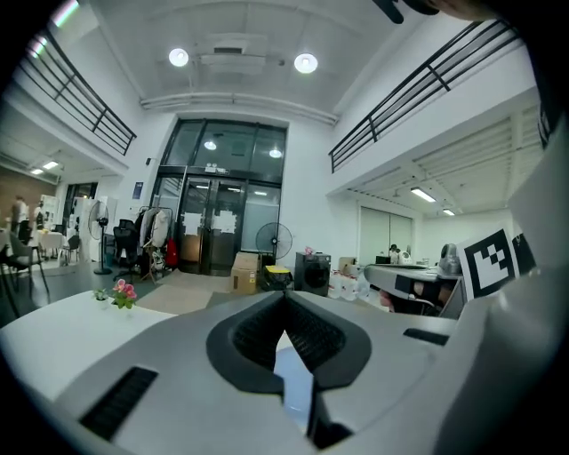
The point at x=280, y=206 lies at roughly 3.71 m from the camera.
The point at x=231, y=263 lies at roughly 3.54 m from the camera.
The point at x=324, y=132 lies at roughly 4.18 m from the camera.
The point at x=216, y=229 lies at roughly 3.51 m from the camera.
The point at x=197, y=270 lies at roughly 3.30 m from the camera.
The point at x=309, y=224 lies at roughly 3.80 m from the camera.
